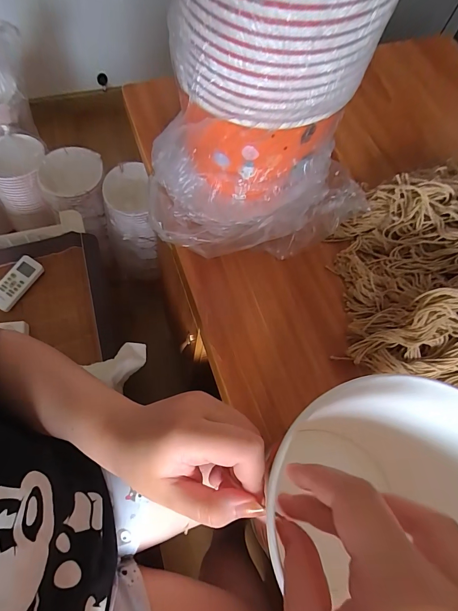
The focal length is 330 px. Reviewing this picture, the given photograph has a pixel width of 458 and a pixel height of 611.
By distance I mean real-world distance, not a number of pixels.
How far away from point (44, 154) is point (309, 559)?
0.98m

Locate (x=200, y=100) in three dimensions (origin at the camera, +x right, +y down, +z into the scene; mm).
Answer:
(-30, -163, 303)

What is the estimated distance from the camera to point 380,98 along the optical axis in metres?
0.58

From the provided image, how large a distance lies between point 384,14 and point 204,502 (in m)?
0.35

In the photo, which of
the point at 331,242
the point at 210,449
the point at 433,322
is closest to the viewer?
the point at 210,449

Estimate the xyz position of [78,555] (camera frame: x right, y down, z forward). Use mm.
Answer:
(-153, 253, 274)

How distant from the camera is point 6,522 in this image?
0.618ft

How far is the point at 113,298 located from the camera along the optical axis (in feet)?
3.40

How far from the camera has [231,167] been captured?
0.35 meters

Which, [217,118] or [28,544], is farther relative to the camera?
[217,118]

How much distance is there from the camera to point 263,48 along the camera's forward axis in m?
0.26

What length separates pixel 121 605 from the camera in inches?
14.35

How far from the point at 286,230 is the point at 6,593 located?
1.308 feet

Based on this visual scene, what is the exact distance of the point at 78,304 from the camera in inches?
27.12

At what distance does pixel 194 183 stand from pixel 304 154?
4.36 inches

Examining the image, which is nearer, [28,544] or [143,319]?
[28,544]

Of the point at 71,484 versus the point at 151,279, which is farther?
the point at 151,279

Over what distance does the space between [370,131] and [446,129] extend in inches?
9.46

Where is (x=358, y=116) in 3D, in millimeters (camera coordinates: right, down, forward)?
(168, -249, 536)

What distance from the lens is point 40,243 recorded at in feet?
2.38

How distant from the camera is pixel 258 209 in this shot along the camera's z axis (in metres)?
0.38

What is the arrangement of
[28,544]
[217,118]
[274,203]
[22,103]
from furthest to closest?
[22,103], [274,203], [217,118], [28,544]

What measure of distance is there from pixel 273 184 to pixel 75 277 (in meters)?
0.51
